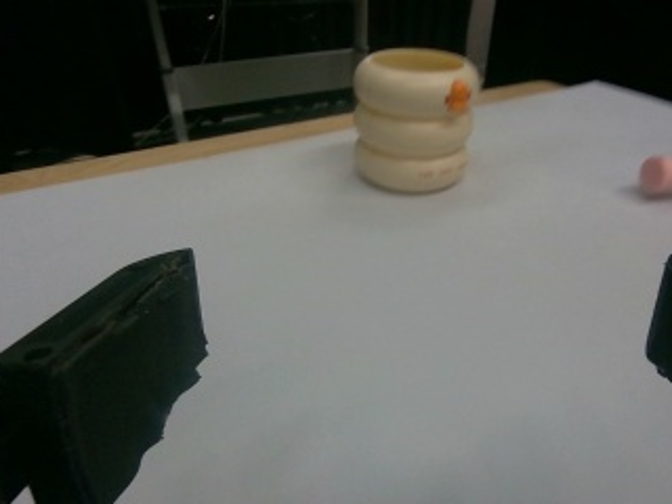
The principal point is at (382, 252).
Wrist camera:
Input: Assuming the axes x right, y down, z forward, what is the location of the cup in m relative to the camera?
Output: 0.027, -0.102, 0.352
